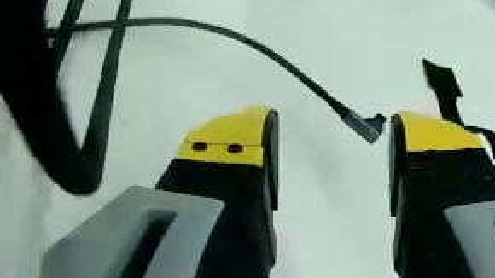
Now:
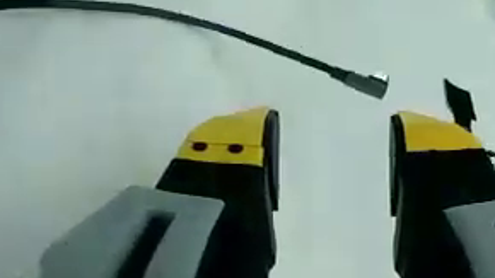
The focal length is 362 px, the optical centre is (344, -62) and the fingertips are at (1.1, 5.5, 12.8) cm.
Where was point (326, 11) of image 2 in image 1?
[286, 7]
